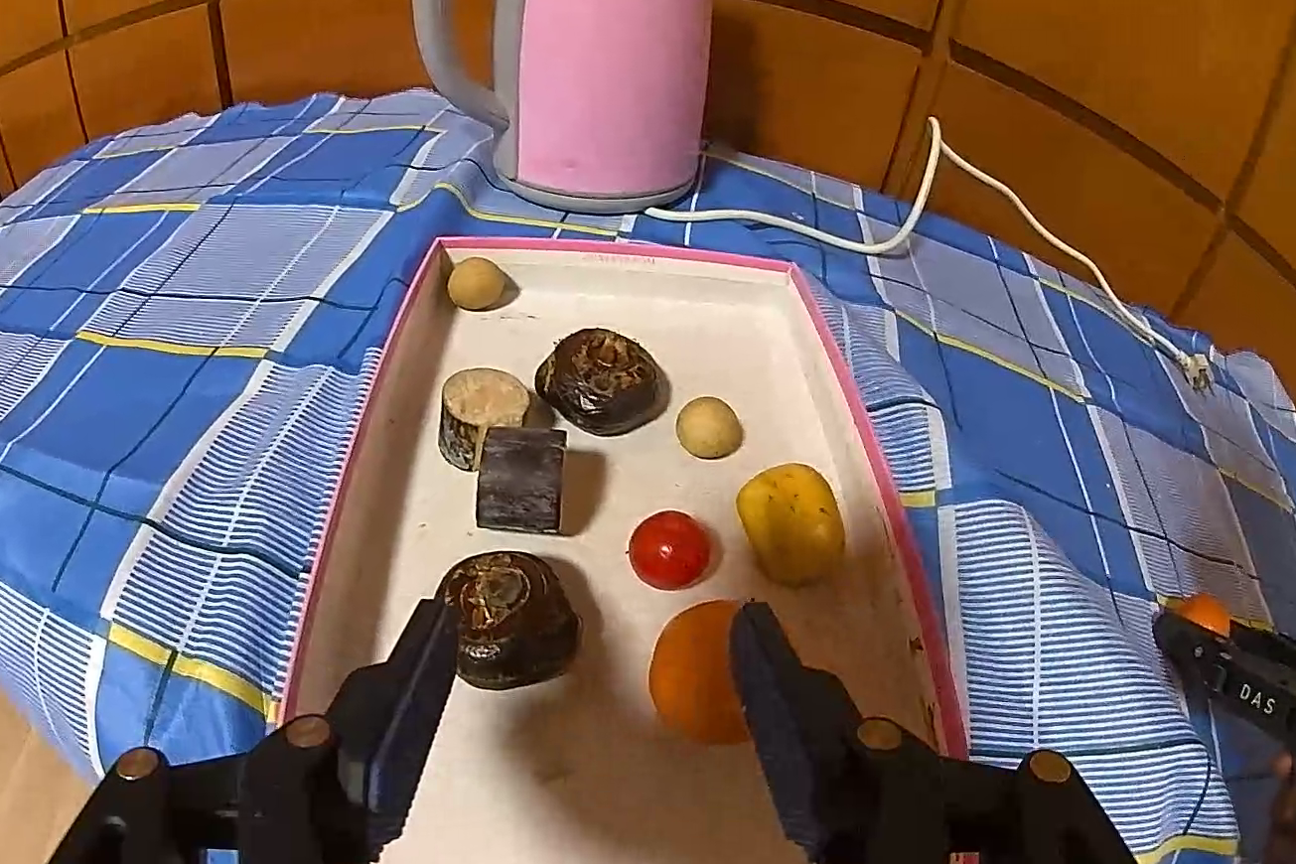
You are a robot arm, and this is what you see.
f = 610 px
On the screen, to get to the red tomato at (670, 548), which vertical direction does the pink electric kettle at (596, 27) need to take?
Down.
Looking at the gripper camera image, is the red tomato at (670, 548) wider than 7 cm?
No.
Pretend the robot grabs the pink electric kettle at (596, 27) and brings it to the pink-rimmed white tray at (865, 447). Does the gripper carry it left or right in the frame?
Right.
Which side of the image would the pink-rimmed white tray at (865, 447) move toward on its way to the red tomato at (670, 548), the left or the right?
Left.
Picture-wise, does getting the pink-rimmed white tray at (865, 447) to the pink electric kettle at (596, 27) require moving it down or up?
Up.
So if the yellow fruit at (789, 521) were to go to where the pink-rimmed white tray at (865, 447) is, what's that move in the camera's left/right, up/down and forward/back?
3.9 cm right; 2.6 cm up; 2.0 cm forward.
versus the pink electric kettle at (596, 27), is the red tomato at (670, 548) farther or closer in camera depth?
Closer.
